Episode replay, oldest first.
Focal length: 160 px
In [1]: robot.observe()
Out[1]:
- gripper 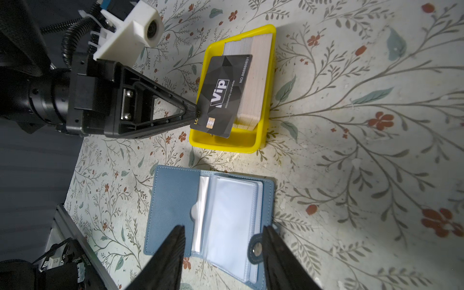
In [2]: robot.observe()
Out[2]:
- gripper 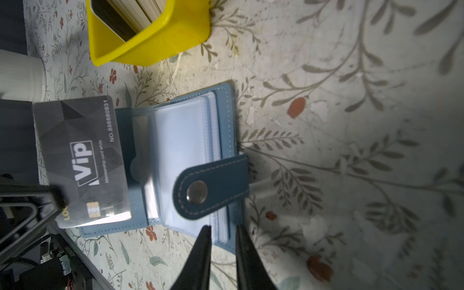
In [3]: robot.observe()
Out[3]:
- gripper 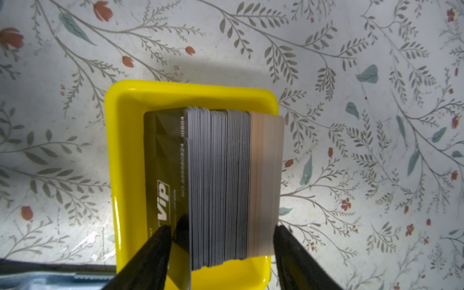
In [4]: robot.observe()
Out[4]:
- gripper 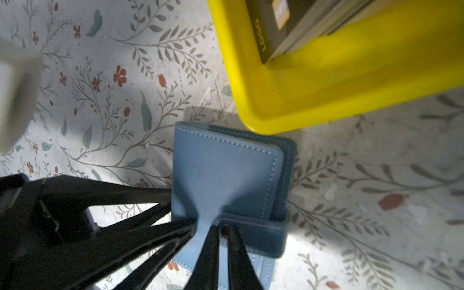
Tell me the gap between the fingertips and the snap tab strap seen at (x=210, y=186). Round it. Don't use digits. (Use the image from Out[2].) Four centimetres.
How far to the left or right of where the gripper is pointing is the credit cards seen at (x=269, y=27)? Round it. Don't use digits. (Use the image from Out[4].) Two centimetres to the right.
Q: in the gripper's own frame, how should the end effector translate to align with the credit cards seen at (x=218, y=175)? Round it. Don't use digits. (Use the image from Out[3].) Zero centimetres to the left, three centimetres up.
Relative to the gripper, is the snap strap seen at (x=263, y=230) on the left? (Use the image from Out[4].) No.
